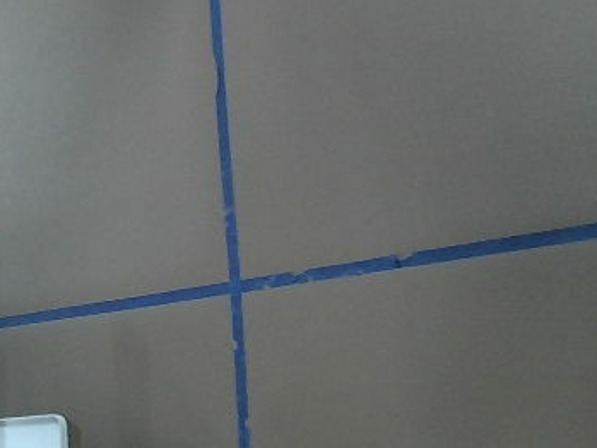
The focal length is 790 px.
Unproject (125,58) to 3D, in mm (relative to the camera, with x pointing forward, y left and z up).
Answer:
(698, 154, 148)

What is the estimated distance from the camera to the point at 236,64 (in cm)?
64.8

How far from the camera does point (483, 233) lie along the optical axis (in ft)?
1.78

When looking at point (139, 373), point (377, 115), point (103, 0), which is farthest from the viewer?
point (103, 0)

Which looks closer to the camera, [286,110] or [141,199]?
[286,110]

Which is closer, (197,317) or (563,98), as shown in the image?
(563,98)

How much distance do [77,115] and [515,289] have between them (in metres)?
0.41

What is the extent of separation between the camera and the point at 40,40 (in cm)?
74.7

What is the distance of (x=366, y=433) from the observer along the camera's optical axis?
546mm

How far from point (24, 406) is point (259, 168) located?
299mm

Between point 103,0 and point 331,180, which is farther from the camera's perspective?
point 103,0

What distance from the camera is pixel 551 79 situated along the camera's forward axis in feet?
1.78

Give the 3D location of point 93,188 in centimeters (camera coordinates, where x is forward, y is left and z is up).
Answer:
(68.7, 18.1, 3.1)

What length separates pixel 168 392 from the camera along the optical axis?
616 mm

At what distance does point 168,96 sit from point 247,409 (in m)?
0.27

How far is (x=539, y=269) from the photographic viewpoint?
20.57 inches

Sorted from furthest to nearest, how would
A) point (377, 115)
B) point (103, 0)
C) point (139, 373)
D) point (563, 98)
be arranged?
point (103, 0), point (139, 373), point (377, 115), point (563, 98)

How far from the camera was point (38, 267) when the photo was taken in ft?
2.29

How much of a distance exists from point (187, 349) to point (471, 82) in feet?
0.94

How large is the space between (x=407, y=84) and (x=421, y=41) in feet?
0.10

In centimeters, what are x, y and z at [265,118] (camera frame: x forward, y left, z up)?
(62.6, 2.6, 8.3)

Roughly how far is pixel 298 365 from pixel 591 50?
0.28 meters

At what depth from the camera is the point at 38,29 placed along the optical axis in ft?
2.46
